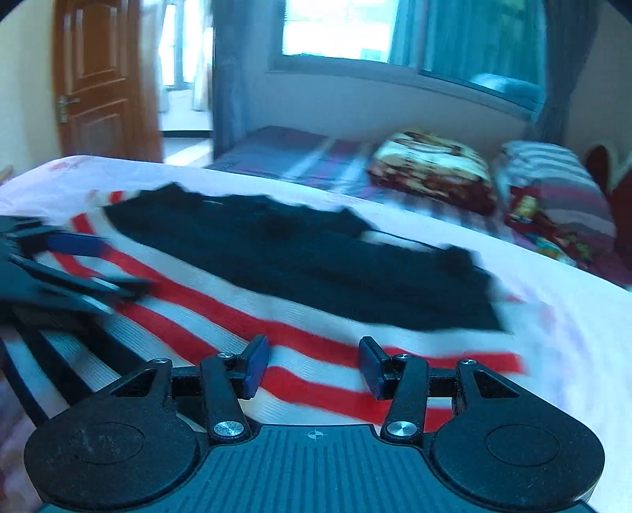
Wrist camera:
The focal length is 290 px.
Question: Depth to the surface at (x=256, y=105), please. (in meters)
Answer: 1.558 m

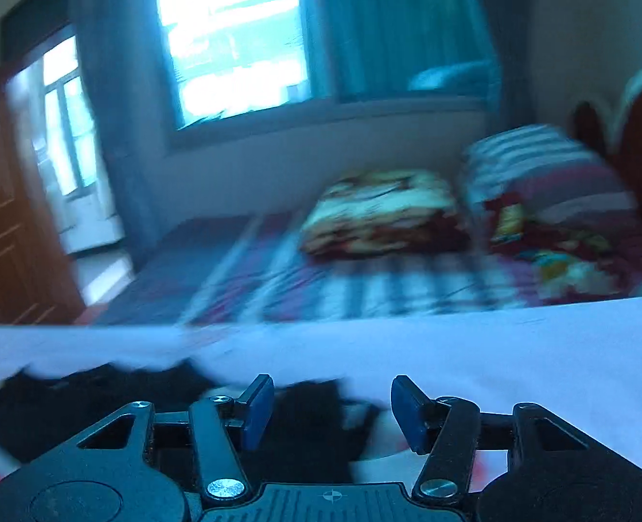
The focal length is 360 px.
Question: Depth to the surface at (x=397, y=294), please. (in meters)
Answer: 0.841 m

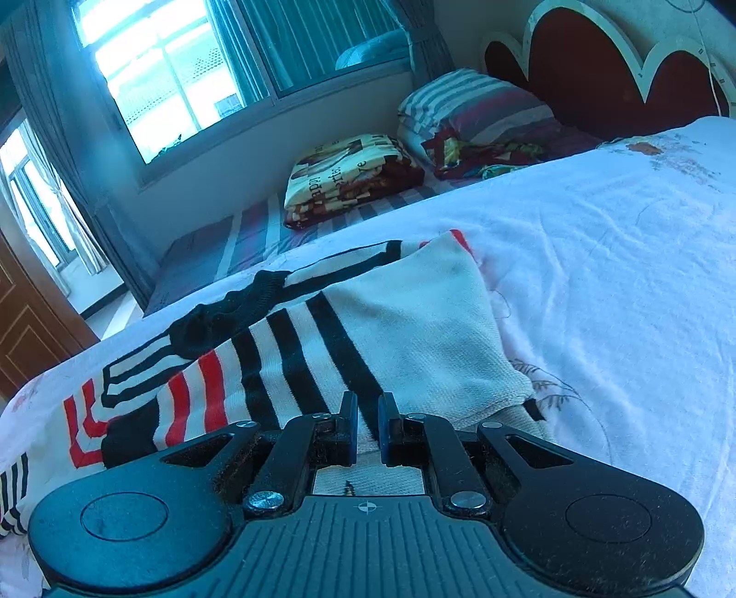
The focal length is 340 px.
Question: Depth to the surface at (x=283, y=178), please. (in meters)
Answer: 1.582 m

